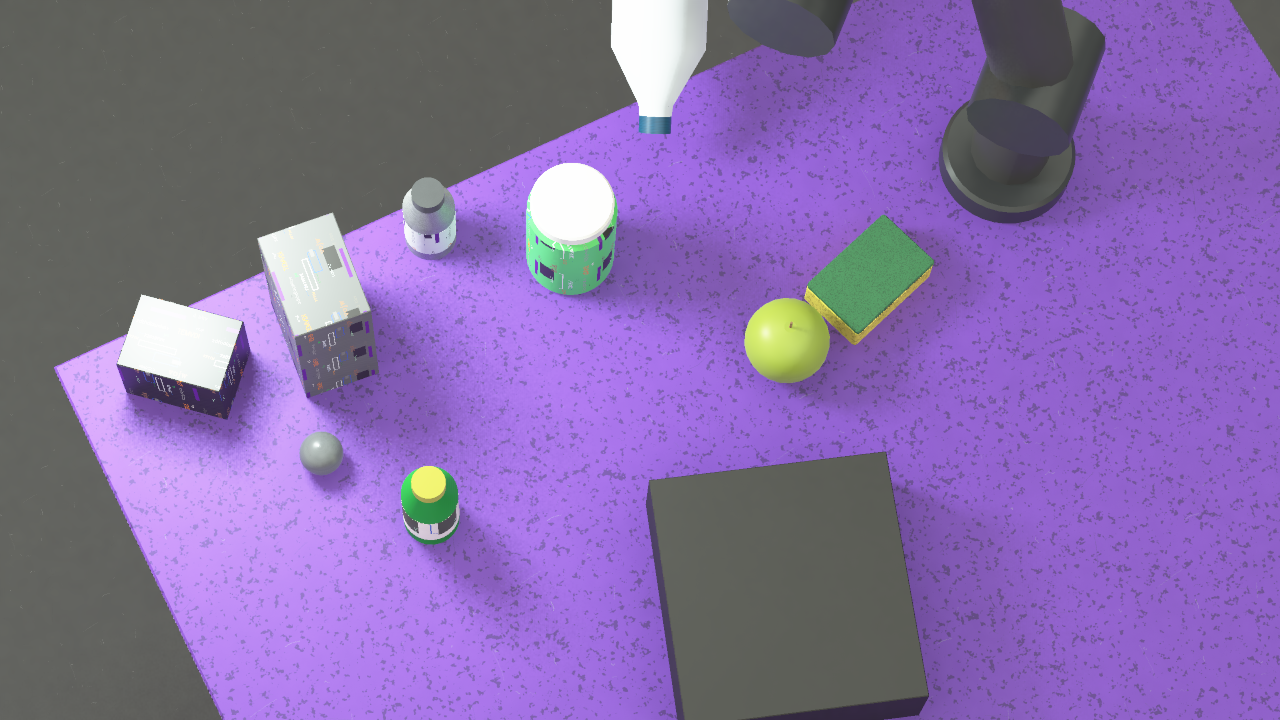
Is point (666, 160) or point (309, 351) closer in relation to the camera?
point (309, 351)

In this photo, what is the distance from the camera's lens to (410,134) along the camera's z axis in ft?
12.281

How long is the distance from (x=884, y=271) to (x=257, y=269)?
1.132 meters

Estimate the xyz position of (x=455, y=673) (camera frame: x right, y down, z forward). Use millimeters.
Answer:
(-164, 279, 2671)

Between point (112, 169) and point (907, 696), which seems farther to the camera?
point (112, 169)

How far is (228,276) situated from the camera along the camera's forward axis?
144.46 inches

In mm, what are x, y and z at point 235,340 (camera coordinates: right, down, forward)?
(-362, -17, 2688)

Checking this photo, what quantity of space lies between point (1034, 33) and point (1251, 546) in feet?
1.751

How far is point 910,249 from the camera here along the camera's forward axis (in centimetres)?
278.8

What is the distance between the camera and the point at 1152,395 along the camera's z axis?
278.7 centimetres

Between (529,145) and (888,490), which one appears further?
(529,145)

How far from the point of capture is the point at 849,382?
109.44 inches

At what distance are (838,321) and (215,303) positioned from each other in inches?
22.71

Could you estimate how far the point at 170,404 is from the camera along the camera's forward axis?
2.746m

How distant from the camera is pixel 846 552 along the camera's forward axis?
2647mm

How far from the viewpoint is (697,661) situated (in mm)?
2608

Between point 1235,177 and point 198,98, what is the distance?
1.433 meters
